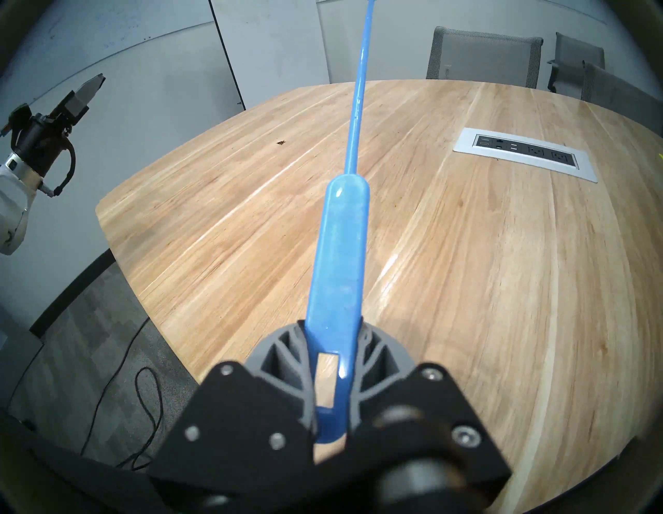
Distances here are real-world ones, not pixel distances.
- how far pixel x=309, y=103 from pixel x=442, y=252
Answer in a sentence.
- The distance separating pixel x=309, y=103 and pixel x=442, y=252 is roughly 74.6 centimetres.
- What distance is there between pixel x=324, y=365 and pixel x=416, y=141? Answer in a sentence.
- In the real scene, pixel x=324, y=365 and pixel x=416, y=141 are separated by 44.4 centimetres, point to point.
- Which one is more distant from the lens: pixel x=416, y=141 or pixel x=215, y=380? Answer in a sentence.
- Of pixel x=416, y=141 and pixel x=215, y=380, the one farther from the camera is pixel x=416, y=141.
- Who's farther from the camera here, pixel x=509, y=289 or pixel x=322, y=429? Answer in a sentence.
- Comparing pixel x=322, y=429 and pixel x=509, y=289, the more distant object is pixel x=509, y=289.
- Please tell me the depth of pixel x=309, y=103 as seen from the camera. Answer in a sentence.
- In camera coordinates, pixel x=309, y=103 has a depth of 80.0 centimetres.
